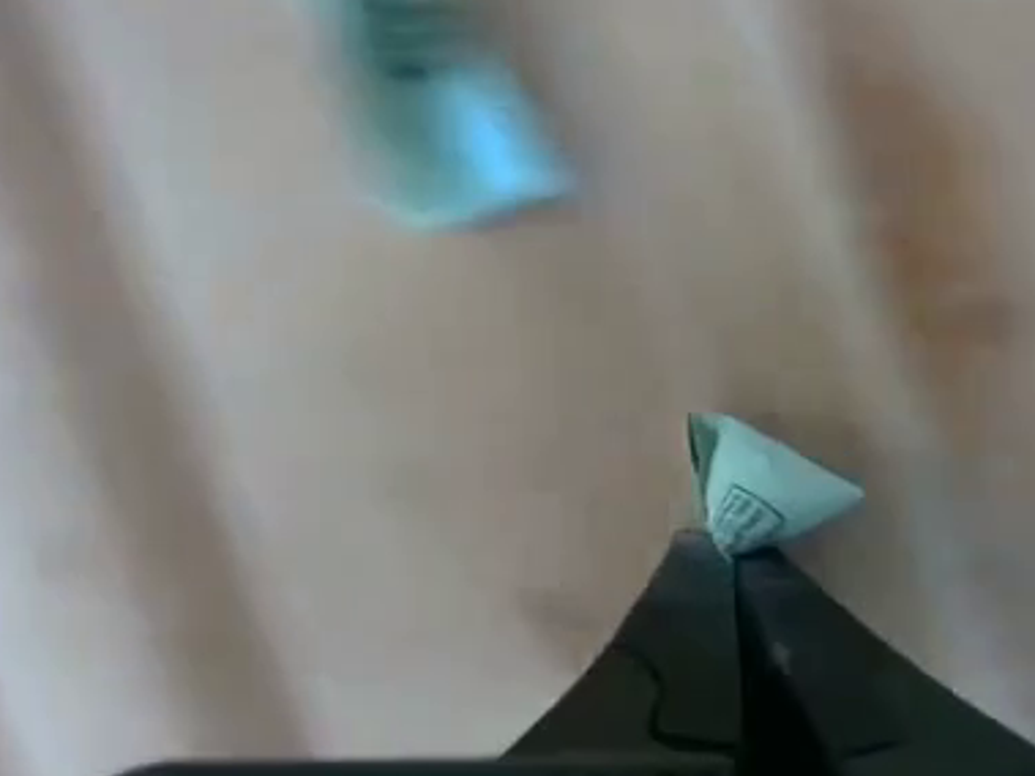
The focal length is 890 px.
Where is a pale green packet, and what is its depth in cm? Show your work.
Location: (771, 493)
Edge pixels: (723, 551), (783, 443)
Span in pixels = sqrt((783 - 723)^2 + (551 - 443)^2) = 124 px
Real span: about 1.4 cm
Depth = focal length * real span / span in pixels = 890 * 1.4 / 124 = 10.0 cm
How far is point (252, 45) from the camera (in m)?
0.106
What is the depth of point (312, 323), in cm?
10.9
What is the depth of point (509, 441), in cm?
10.8
